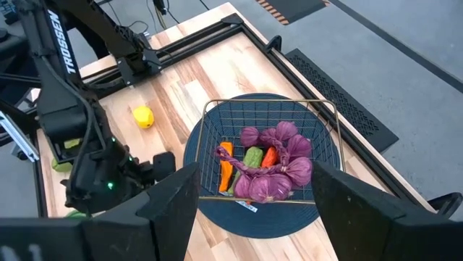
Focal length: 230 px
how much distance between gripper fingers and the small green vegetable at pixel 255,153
435 mm
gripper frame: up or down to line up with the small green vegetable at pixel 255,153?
down
